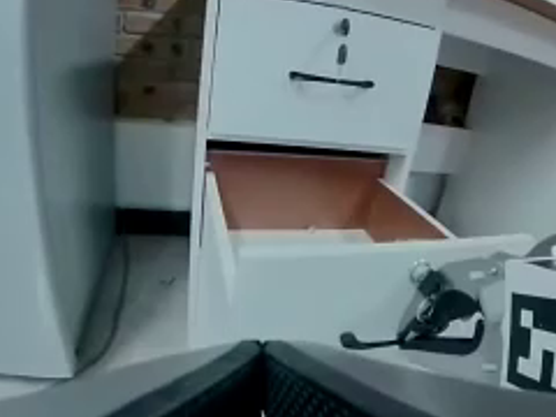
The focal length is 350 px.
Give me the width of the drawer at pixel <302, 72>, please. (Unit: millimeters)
183 mm
